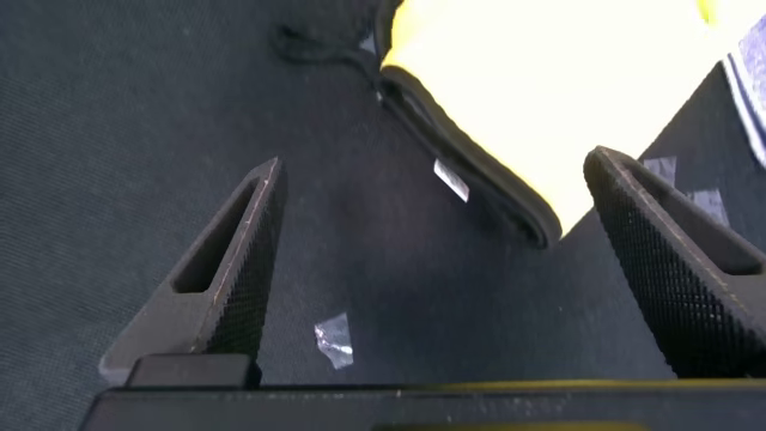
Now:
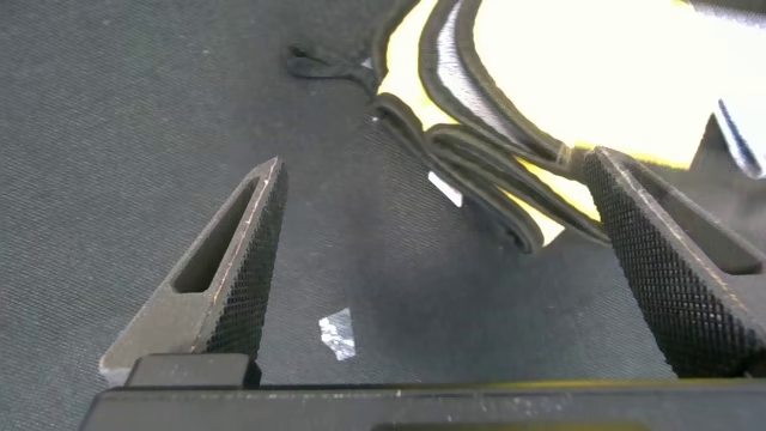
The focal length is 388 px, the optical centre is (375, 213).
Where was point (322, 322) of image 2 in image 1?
[318, 328]
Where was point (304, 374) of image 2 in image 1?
[298, 384]
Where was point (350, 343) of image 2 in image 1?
[347, 350]
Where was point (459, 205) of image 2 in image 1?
[465, 200]
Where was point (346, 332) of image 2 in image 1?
[343, 338]
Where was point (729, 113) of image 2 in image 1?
[751, 102]
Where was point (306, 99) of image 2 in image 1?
[299, 85]
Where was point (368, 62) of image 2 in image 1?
[367, 42]
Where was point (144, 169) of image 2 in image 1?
[118, 162]
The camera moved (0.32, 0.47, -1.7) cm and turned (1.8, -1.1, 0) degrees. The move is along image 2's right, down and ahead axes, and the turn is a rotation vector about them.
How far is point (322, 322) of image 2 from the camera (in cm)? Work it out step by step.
In image 1: (318, 328)
Lens distortion: small
With the camera's turn undone = (318, 328) rotated by (-1.8, 1.1, 0) degrees = (325, 341)
Parallax in y = 341 - 322 = 19 px
Pixels from centre = 341 - 213 = 128 px
Depth = (focal length * move down - pixels from centre * move ahead) / parallax = (388 * 0.47 - 128 * (-1.7)) / 19 = (182.36 - (-217.6)) / 19 = 399.96 / 19 = 21.1 cm
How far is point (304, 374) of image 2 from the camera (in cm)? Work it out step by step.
In image 1: (298, 384)
Lens distortion: small
With the camera's turn undone = (298, 384) rotated by (-1.8, 1.1, 0) degrees = (305, 398)
Parallax in y = 398 - 374 = 24 px
Pixels from centre = 398 - 213 = 185 px
Depth = (focal length * move down - pixels from centre * move ahead) / parallax = (388 * 0.47 - 185 * (-1.7)) / 24 = (182.36 - (-314.5)) / 24 = 496.86 / 24 = 20.7 cm
